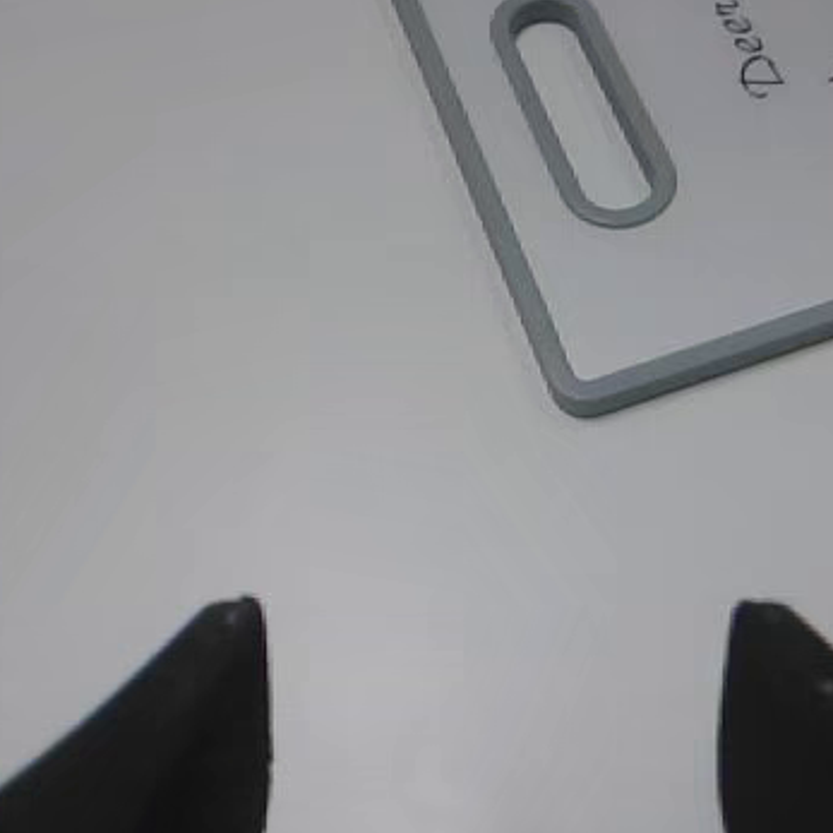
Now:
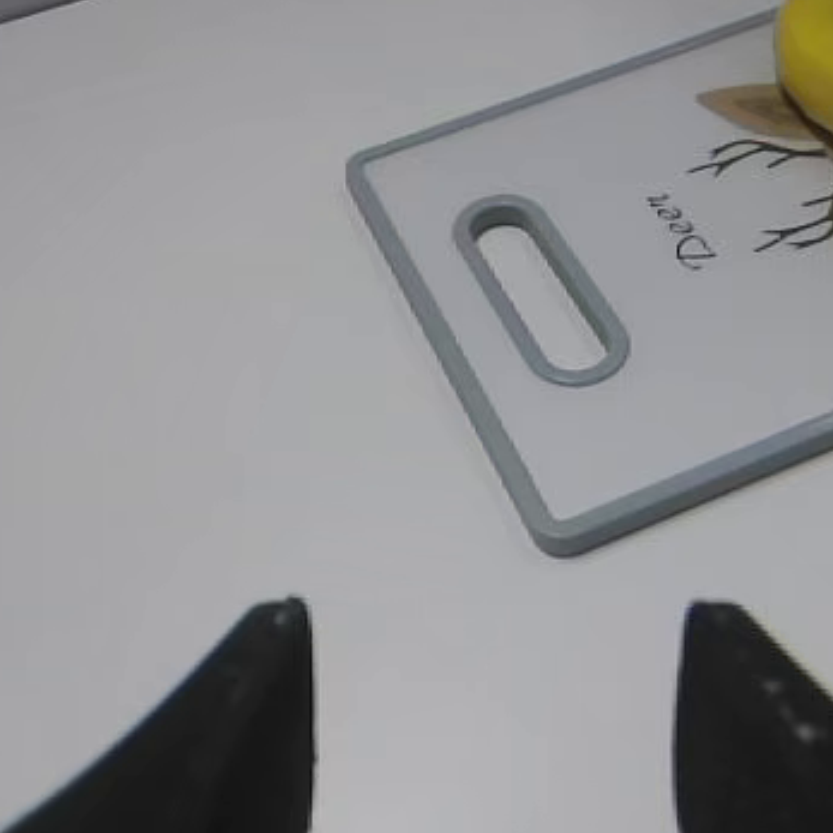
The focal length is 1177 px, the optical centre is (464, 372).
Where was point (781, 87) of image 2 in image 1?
out of view
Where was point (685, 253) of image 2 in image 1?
[750, 77]
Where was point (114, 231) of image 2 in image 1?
out of view
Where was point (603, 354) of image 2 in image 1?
[647, 192]
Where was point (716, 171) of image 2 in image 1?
out of view
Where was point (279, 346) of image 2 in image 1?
[289, 148]
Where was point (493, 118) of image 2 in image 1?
out of view
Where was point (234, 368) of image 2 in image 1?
[238, 170]
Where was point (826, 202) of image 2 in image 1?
out of view
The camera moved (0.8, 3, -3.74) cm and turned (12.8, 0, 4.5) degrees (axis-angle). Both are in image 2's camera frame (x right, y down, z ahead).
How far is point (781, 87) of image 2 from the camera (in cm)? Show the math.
In image 1: out of view, so can't triangulate
Depth by eye ≈ 51.6 cm
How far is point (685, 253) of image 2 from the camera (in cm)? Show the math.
In image 1: (750, 77)
Lens distortion: small
Without the rotation = (750, 77) rotated by (-12.8, 0, -4.5) degrees = (728, 325)
Parallax in y = 325 - 253 = 72 px
Pixels from centre = 325 - 372 = -47 px
Depth = (focal length × move down - pixels from centre × move ahead) / parallax = (1177 × 3 - (-47) × (-3.74)) / 72 = (3531 - 175.78) / 72 = 3355.22 / 72 = 46.6 cm
